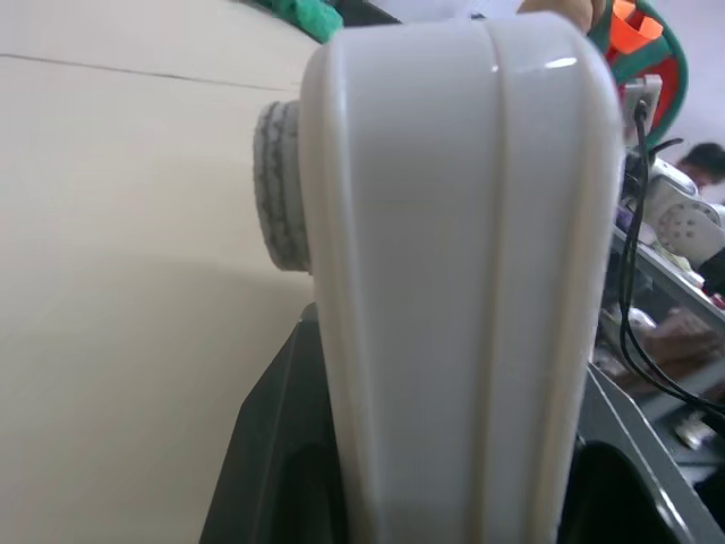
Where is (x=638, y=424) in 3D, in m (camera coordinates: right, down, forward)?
(0.041, 0.023, 0.066)

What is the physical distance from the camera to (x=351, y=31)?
0.200ft

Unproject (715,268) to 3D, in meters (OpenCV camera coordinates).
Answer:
(0.281, -0.005, 0.351)

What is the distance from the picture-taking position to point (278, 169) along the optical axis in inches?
2.44

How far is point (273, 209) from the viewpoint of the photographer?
0.207 feet

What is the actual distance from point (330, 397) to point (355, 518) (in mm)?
18

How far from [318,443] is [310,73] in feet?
0.161

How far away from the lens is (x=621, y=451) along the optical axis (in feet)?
0.205

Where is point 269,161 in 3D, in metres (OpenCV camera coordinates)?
(-0.013, -0.016, 0.063)

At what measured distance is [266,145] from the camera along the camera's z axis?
6.3 cm

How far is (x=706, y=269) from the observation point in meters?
0.360

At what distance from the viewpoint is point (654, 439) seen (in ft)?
0.212

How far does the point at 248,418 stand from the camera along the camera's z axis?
0.210ft

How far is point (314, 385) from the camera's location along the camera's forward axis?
0.066 m
